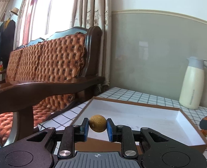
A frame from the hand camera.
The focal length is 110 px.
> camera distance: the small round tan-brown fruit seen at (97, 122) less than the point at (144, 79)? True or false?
True.
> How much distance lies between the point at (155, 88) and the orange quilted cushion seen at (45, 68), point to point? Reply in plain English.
From the point at (155, 88) to the orange quilted cushion seen at (45, 68) it is 78.4 cm.
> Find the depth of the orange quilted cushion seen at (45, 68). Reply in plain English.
Looking through the camera, the orange quilted cushion seen at (45, 68) is about 76.1 cm away.
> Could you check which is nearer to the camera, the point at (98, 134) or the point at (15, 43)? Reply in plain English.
For the point at (98, 134) versus the point at (15, 43), closer to the camera is the point at (98, 134).
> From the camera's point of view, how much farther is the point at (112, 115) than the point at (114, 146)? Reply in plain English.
The point at (112, 115) sits deeper in the scene than the point at (114, 146), by 18.0 cm.
